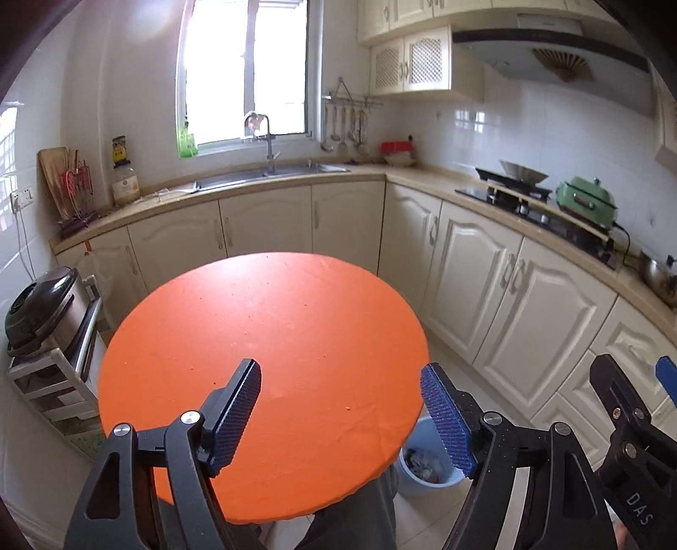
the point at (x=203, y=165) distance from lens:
1382 millimeters.
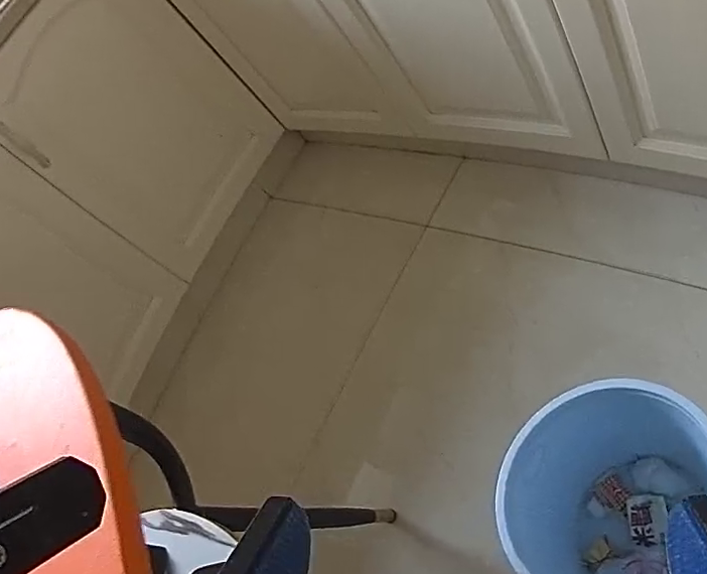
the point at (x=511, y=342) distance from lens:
991 millimeters.
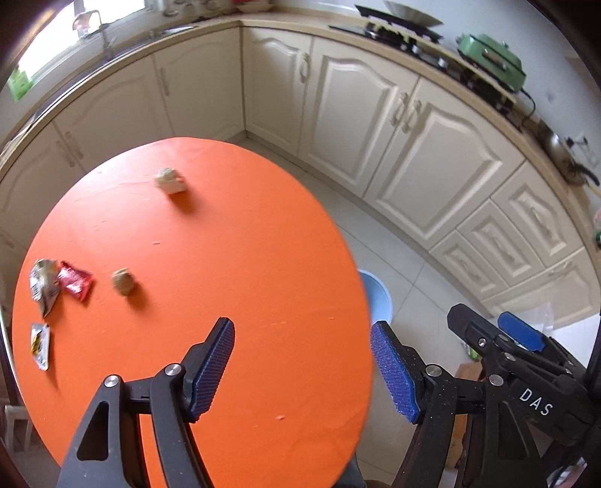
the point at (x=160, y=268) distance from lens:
224 millimeters.
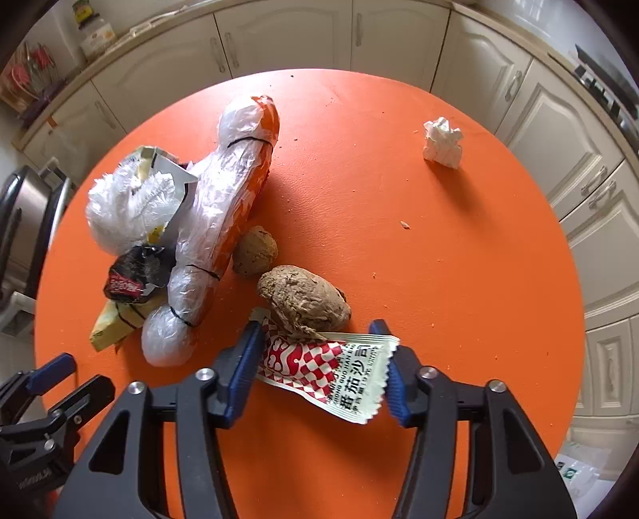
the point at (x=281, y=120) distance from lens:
192 millimeters.
